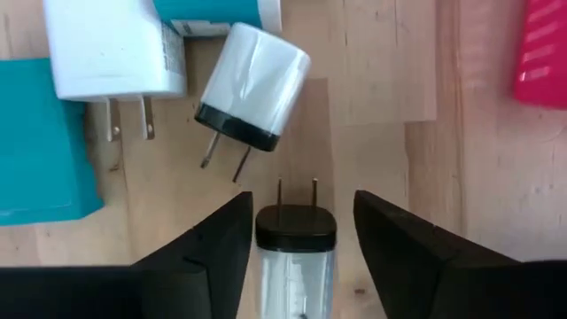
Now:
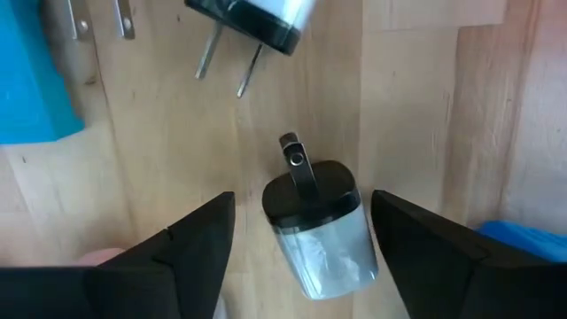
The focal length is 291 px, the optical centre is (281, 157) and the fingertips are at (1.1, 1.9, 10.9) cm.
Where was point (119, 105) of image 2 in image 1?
[135, 187]
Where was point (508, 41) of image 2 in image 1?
[443, 131]
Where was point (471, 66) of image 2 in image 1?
[419, 151]
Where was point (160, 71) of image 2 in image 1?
[172, 161]
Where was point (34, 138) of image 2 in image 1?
[61, 217]
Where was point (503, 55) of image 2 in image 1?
[442, 142]
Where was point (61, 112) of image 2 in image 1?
[88, 194]
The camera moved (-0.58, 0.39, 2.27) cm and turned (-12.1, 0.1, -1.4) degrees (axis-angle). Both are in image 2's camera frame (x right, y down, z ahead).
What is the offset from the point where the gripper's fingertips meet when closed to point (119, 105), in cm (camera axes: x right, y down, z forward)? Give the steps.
Match in image 1: (135, 187)
Lens distortion: small
Corrected for the turn = (135, 187) rotated by (12.1, -0.1, 1.4) degrees = (134, 122)
Disparity in y = 122 - 105 = 17 px
Pixels from centre = 122 - 157 = -35 px
Depth = (focal length × move down - pixels from centre × move ahead) / disparity = (291 × 0.39 - (-35) × 2.27) / 17 = (113.49 - (-79.45)) / 17 = 192.94 / 17 = 11.3 cm
Right of the camera = (x - centre x) × depth / focal length = (119 - 281) × 11.3 / 291 = -6.3 cm
Down from the camera = (y - centre y) × depth / focal length = (105 - 157) × 11.3 / 291 = -2.0 cm
Offset = (right, down, depth) - fingertips = (-6.3, -2.0, 11.3) - (1.1, 1.9, 10.9) = (-7.4, -3.9, 0.4) cm
Between the fingers? no
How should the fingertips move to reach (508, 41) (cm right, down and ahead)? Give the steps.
Match in image 1: (443, 131)
Lens distortion: small
Corrected for the turn = (443, 131) rotated by (12.1, -0.1, 1.4) degrees = (450, 71)
Disparity in x = 450 - 508 = -58 px
Pixels from centre = 450 - 281 = 169 px
Depth = (focal length × move right - pixels from centre × move ahead) / disparity = (291 × (-0.58) - 169 × 2.27) / (-58) = (-168.78 - 383.63) / (-58) = -552.41 / (-58) = 9.5 cm
Right of the camera = (x - centre x) × depth / focal length = (508 - 281) × 9.5 / 291 = 7.4 cm
Down from the camera = (y - centre y) × depth / focal length = (41 - 157) × 9.5 / 291 = -3.8 cm
Offset = (right, down, depth) - fingertips = (7.4, -3.8, 9.5) - (1.1, 1.9, 10.9) = (6.3, -5.7, -1.4) cm
Between the fingers? no
